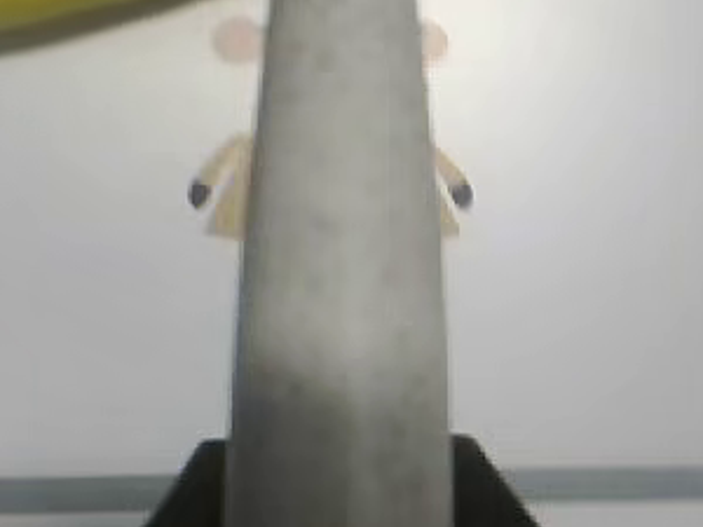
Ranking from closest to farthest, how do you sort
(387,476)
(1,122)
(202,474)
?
1. (387,476)
2. (202,474)
3. (1,122)

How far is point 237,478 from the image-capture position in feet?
0.294

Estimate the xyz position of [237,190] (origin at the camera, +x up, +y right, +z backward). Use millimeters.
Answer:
(17, -27, -272)

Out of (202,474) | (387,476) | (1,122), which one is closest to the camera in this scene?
(387,476)

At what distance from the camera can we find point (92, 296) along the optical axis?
0.271 m

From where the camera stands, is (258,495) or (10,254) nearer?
(258,495)

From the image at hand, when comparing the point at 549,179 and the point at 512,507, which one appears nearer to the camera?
the point at 512,507

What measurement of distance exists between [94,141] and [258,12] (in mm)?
49

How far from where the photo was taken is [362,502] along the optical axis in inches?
3.34

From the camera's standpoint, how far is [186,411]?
10.71 inches

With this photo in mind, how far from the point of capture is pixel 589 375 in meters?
0.276

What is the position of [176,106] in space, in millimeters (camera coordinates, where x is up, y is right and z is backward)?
(37, -41, -272)

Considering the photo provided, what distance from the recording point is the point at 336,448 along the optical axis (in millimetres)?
86

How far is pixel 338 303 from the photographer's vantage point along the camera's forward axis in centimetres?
8.9

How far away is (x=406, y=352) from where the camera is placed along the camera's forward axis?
0.292 feet

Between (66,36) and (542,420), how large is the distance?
145 mm

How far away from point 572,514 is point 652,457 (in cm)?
2.4

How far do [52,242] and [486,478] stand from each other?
186 millimetres

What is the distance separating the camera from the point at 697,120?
10.93 inches

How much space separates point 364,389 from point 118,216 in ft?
0.636

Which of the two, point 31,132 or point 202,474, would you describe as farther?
point 31,132

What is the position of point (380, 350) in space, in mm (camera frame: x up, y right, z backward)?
(-7, 2, -88)

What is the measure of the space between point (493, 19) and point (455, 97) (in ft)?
0.067
